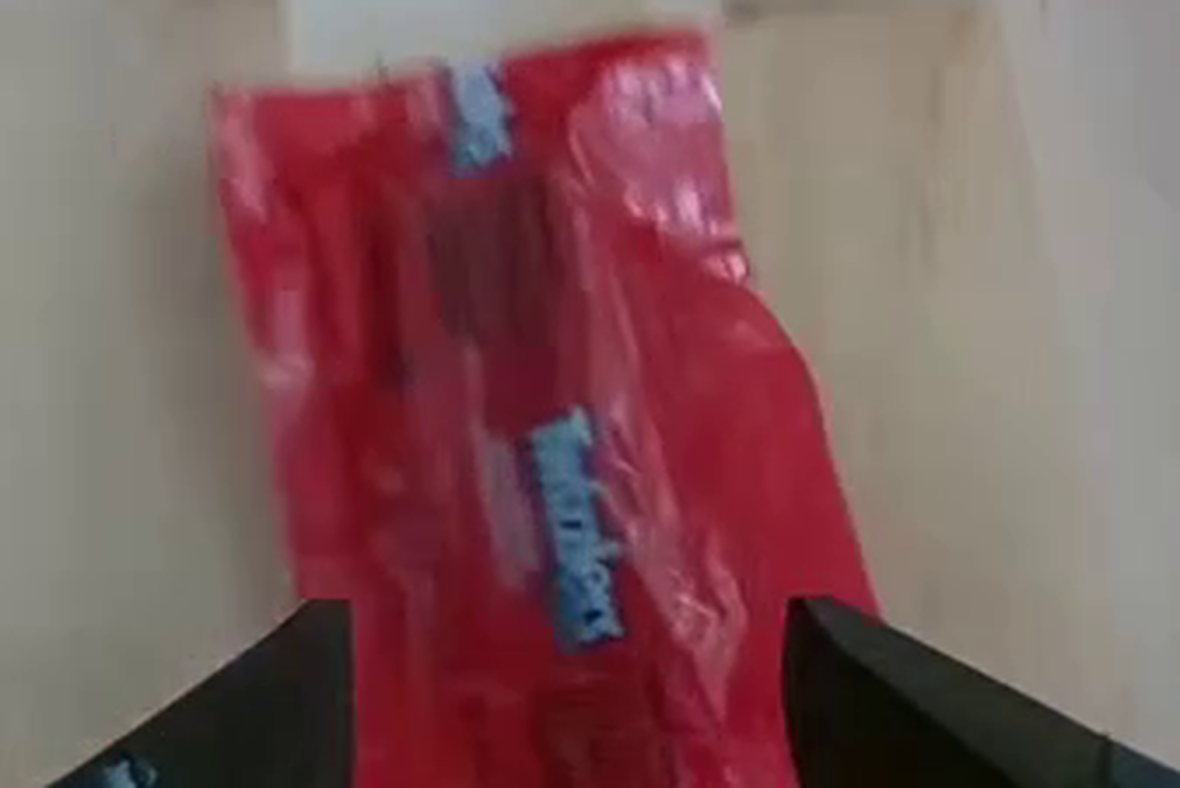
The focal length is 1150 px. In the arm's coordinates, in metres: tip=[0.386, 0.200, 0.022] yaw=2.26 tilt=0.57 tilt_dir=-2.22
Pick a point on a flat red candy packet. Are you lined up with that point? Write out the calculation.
Flat red candy packet: pixel (533, 509)
Spot straight below the gripper: (611, 665)
Gap right in the image ≈ -0.008 m
Gap up in the image ≈ 0.017 m
Image right, in the arm's axes = (cos(yaw), sin(yaw)) = (cos(2.26), sin(2.26)) = (-0.636, 0.772)
Image up, in the arm's axes = (-sin(yaw), cos(yaw)) = (-0.772, -0.636)
Move = gap right × image right + gap up × image up = -0.008 × (-0.636, 0.772) + 0.017 × (-0.772, -0.636) = (-0.008, -0.017) m
Goal = tip + move = (0.386, 0.200) + (-0.008, -0.017) = (0.378, 0.183) m
Distance to move = √((-0.008)² + (-0.017)²) = 0.019 m
Lined up (within 0.02 m)? 0.019 < 0.02, so yes
